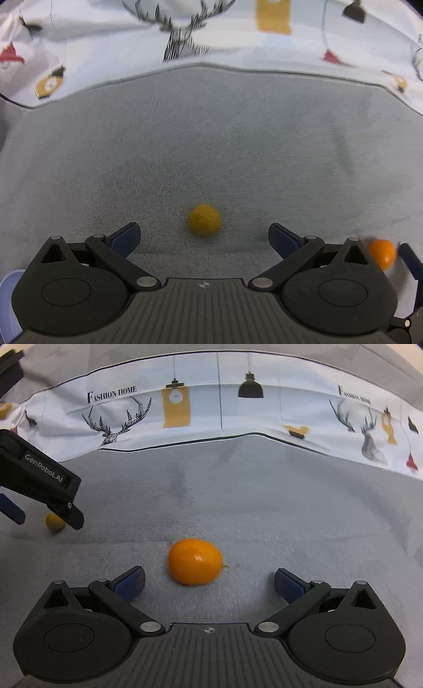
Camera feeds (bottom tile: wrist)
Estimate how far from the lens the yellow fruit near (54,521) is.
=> Close to 181 millimeters.
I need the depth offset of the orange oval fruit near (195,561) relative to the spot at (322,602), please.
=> By about 59 millimeters.
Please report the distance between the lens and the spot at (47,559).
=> Approximately 151 millimeters.
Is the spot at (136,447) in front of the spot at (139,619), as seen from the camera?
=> No
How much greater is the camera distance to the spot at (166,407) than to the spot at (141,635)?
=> by 338 millimeters
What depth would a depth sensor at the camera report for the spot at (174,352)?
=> Somewhere near 327 millimeters.
